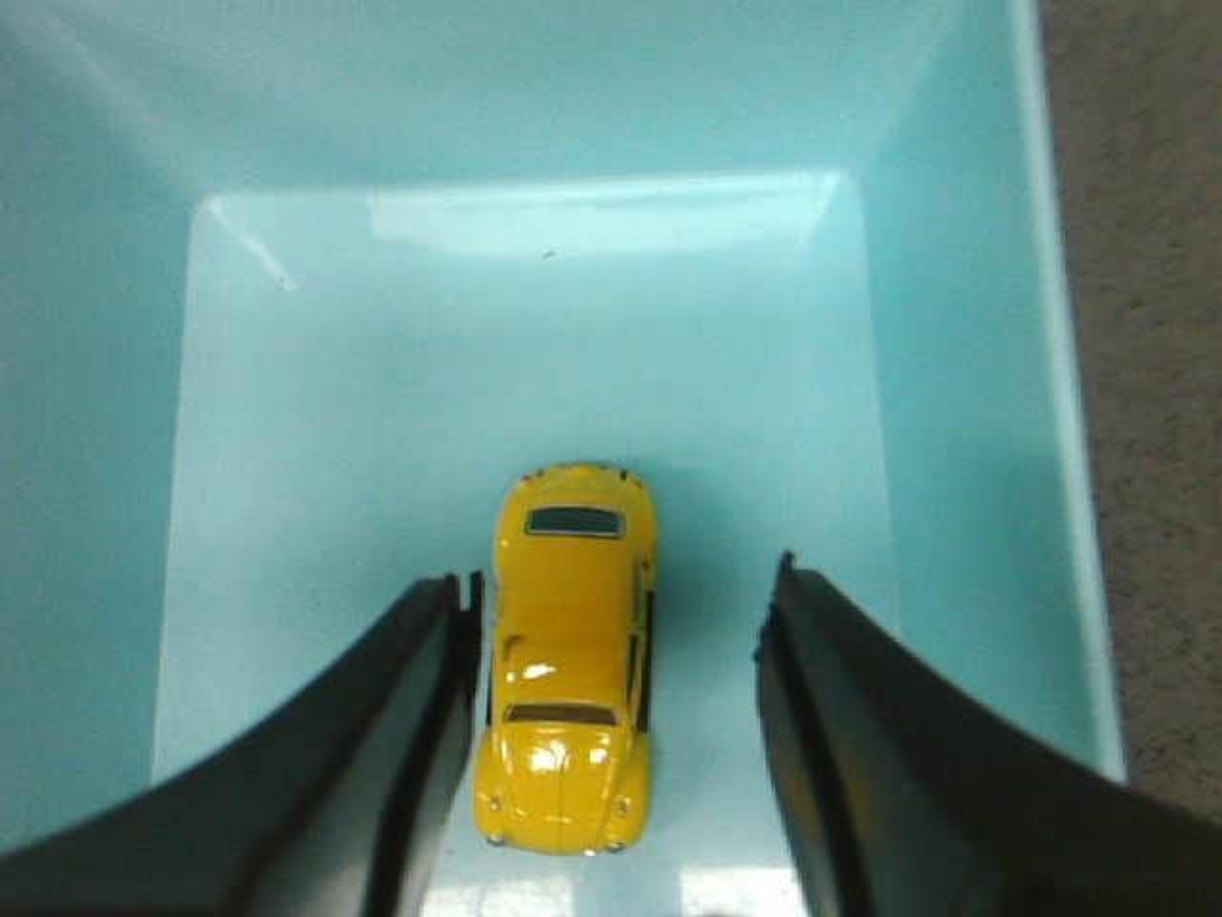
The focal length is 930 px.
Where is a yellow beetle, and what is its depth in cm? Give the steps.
Position in the image: (562, 765)
Edge pixels: (558, 853), (578, 464)
Span in pixels = √((578 − 558)² + (853 − 464)²) = 390 px
True span ≈ 10.3 cm
Distance from the camera = focal length × true span ÷ span in pixels = 930 × 10.3 ÷ 390 = 24.6 cm
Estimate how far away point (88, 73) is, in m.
0.24
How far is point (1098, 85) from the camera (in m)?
0.32
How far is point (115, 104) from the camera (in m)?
0.25
